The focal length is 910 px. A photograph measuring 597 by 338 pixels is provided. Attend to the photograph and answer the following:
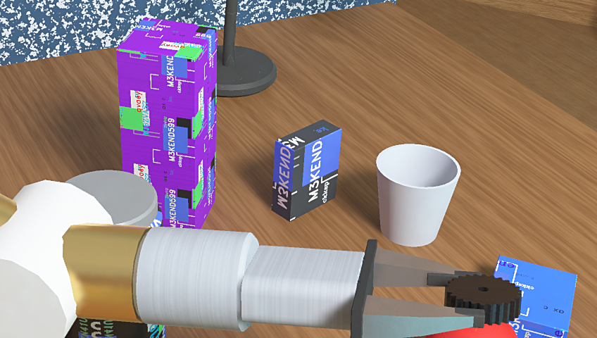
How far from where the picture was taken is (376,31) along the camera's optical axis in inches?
53.50

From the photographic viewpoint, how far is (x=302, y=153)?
898 mm

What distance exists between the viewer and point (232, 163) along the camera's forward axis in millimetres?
1022

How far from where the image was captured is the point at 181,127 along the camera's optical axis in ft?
2.730

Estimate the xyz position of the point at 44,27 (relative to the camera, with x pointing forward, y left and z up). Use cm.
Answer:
(119.6, 33.2, 18.5)

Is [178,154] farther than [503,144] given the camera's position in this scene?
No

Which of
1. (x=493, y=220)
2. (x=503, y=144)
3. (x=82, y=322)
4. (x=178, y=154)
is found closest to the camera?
(x=82, y=322)

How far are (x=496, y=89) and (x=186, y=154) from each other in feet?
1.740

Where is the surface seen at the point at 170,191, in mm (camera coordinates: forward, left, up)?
(872, 122, -21)

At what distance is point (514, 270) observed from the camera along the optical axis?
841 millimetres

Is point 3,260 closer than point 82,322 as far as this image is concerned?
Yes

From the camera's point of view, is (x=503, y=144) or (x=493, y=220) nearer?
(x=493, y=220)

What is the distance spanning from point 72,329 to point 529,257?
450 mm

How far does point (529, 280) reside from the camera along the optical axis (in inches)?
32.63

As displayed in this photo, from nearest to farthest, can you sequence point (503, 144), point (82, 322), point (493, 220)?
point (82, 322) < point (493, 220) < point (503, 144)

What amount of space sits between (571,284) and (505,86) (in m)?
0.455

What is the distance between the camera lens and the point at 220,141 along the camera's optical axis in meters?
1.062

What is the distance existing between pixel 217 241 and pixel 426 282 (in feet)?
0.413

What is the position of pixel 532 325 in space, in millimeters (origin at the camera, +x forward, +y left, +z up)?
(783, -201, -134)

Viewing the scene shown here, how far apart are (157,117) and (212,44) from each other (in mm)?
85

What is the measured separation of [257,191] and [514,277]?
0.292 metres

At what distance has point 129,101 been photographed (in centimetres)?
82.8

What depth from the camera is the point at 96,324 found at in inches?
27.59
